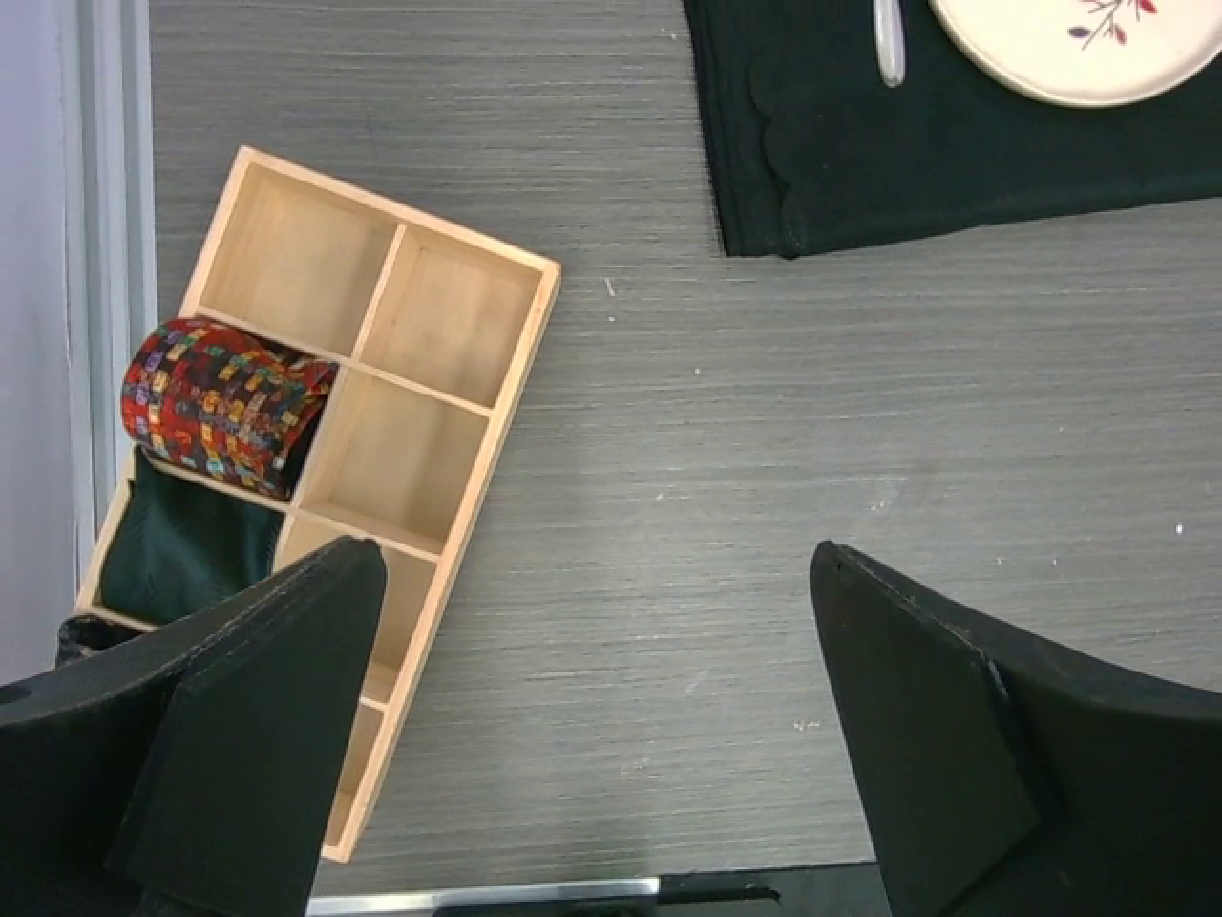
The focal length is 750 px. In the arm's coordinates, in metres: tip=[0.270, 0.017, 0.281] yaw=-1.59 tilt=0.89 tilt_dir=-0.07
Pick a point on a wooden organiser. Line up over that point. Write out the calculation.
Wooden organiser: pixel (430, 310)
Going straight down, the gripper lands at: (569, 502)
Error right in the image ≈ -0.076 m
Error up in the image ≈ 0.105 m
Image right, in the arm's axes = (cos(yaw), sin(yaw)) = (cos(-1.59), sin(-1.59)) = (-0.019, -1.000)
Image up, in the arm's axes = (-sin(yaw), cos(yaw)) = (1.000, -0.019)
Move = error right * image right + error up * image up = -0.076 * (-0.019, -1.000) + 0.105 * (1.000, -0.019) = (0.106, 0.074) m
New position = tip + move = (0.270, 0.017) + (0.106, 0.074) = (0.376, 0.091) m
Length of the move = sqrt(0.106^2 + 0.074^2) = 0.129 m
Lined up before moving (within 0.02 m)? 0.129 >= 0.02, so no
